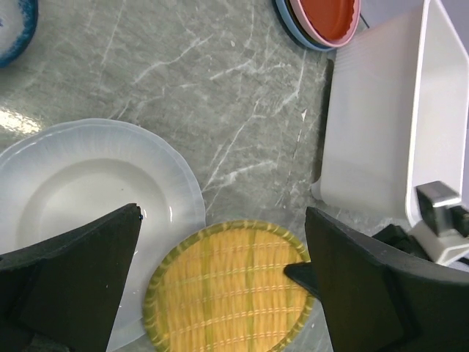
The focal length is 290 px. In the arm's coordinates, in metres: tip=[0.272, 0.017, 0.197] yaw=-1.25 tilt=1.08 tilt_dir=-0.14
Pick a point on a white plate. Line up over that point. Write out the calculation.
White plate: pixel (70, 174)
Going straight down, the gripper lands at: (116, 198)
Gap right in the image ≈ -0.043 m
Gap up in the image ≈ 0.023 m
Image right, in the arm's axes = (cos(yaw), sin(yaw)) = (cos(-1.25), sin(-1.25)) = (0.315, -0.949)
Image up, in the arm's axes = (-sin(yaw), cos(yaw)) = (0.949, 0.315)
Move = gap right × image right + gap up × image up = -0.043 × (0.315, -0.949) + 0.023 × (0.949, 0.315) = (0.008, 0.048) m
New position = tip + move = (0.272, 0.017) + (0.008, 0.048) = (0.280, 0.065) m
Length of the move = √(0.008² + 0.048²) = 0.049 m
Already lined up (within 0.02 m)? 0.049 ≥ 0.02, so no
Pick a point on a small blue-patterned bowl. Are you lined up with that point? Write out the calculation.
Small blue-patterned bowl: pixel (18, 14)
Going straight down, the gripper lands at: (116, 198)
Gap right in the image ≈ -0.083 m
Gap up in the image ≈ 0.136 m
Image right, in the arm's axes = (cos(yaw), sin(yaw)) = (cos(-1.25), sin(-1.25)) = (0.315, -0.949)
Image up, in the arm's axes = (-sin(yaw), cos(yaw)) = (0.949, 0.315)
Move = gap right × image right + gap up × image up = -0.083 × (0.315, -0.949) + 0.136 × (0.949, 0.315) = (0.103, 0.122) m
New position = tip + move = (0.272, 0.017) + (0.103, 0.122) = (0.375, 0.139) m
Length of the move = √(0.103² + 0.122²) = 0.160 m
Lined up (within 0.02 m)? 0.160 ≥ 0.02, so no
